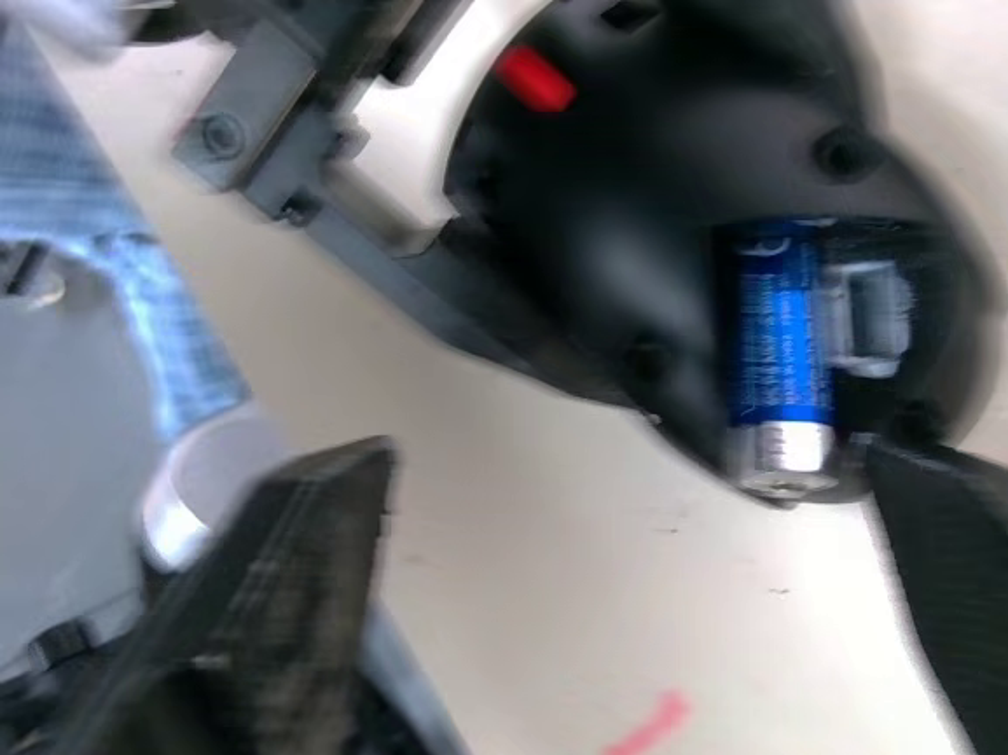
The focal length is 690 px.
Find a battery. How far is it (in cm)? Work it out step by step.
Position in the image: (781, 409)
Edges: (781, 222), (781, 498)
Apparent size = 498 - 222 = 276 px
Real size ≈ 4.5 cm
Distance from the camera = focal length × real size / apparent size = 690 × 4.5 / 276 = 11.2 cm
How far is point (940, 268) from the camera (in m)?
0.105
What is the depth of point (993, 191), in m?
0.124
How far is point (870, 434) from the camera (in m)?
0.109
